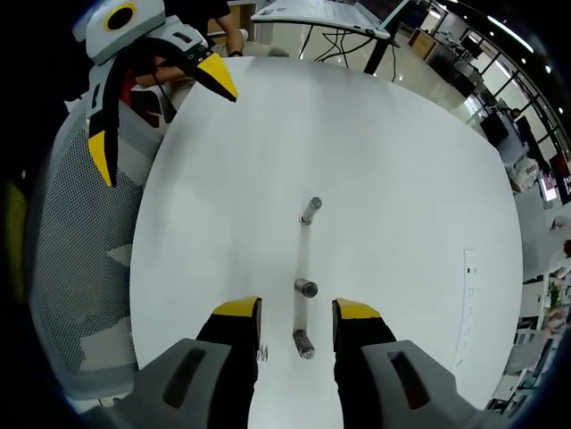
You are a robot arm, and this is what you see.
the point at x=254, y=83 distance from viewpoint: 11.8 inches
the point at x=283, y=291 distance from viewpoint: 8.2 inches
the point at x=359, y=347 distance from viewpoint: 2.3 inches
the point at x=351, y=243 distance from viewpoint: 9.2 inches
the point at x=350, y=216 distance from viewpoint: 9.6 inches
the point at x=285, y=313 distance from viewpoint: 7.9 inches
